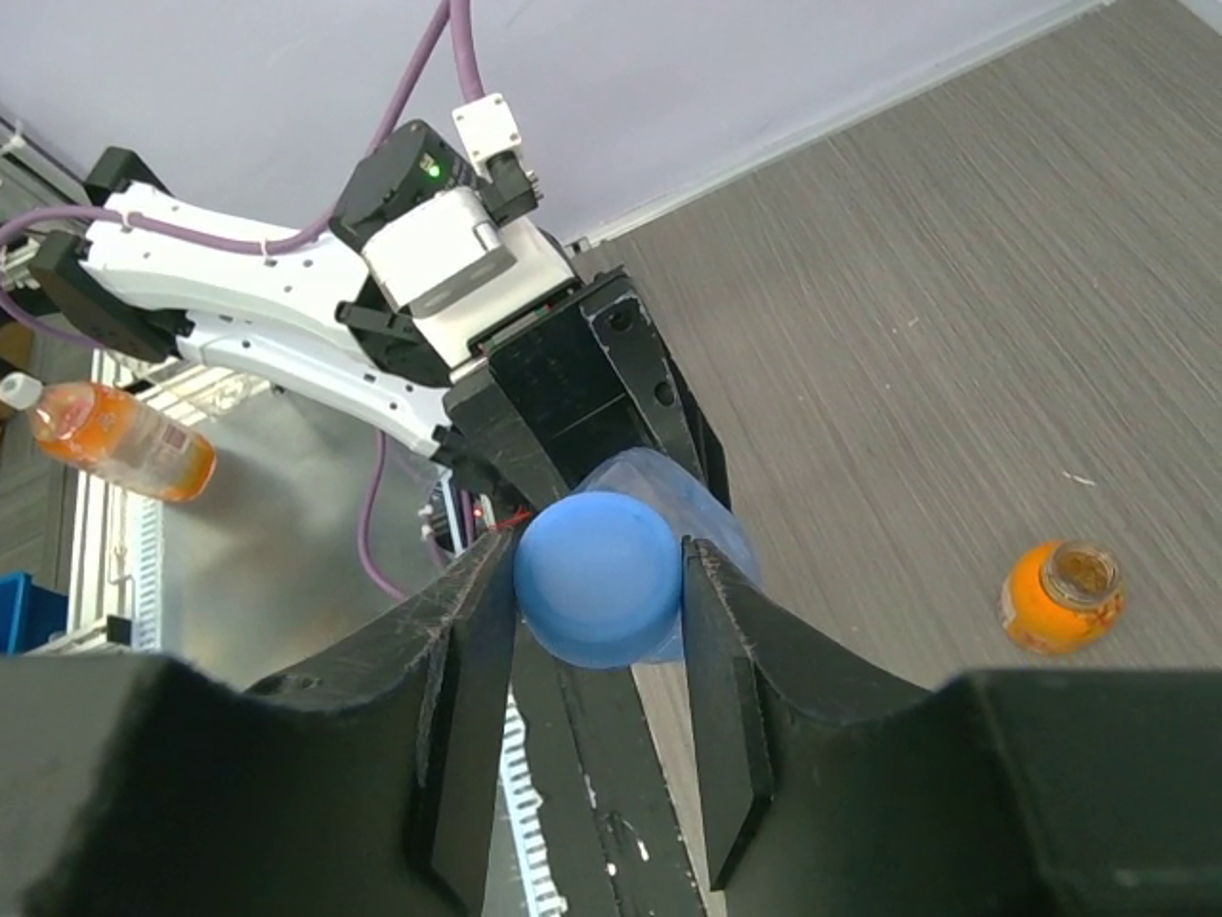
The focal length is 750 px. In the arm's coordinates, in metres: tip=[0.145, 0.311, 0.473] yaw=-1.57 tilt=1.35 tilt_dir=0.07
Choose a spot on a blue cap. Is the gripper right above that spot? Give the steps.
Blue cap: pixel (596, 577)
Going straight down, the gripper lands at: (599, 547)
Offset right in the picture ≈ 0.003 m
Offset up in the picture ≈ -0.009 m
Picture right, in the arm's axes = (cos(yaw), sin(yaw)) = (cos(-1.57), sin(-1.57)) = (0.001, -1.000)
Picture up, in the arm's axes = (-sin(yaw), cos(yaw)) = (1.000, 0.001)
Move = offset right × picture right + offset up × picture up = 0.003 × (0.001, -1.000) + (-0.009) × (1.000, 0.001) = (-0.009, -0.003) m
New position = tip + move = (0.145, 0.311) + (-0.009, -0.003) = (0.136, 0.308) m
Length of the move = √((-0.009)² + (-0.003)²) = 0.009 m
Lined up (within 0.02 m)? 0.009 < 0.02, so yes
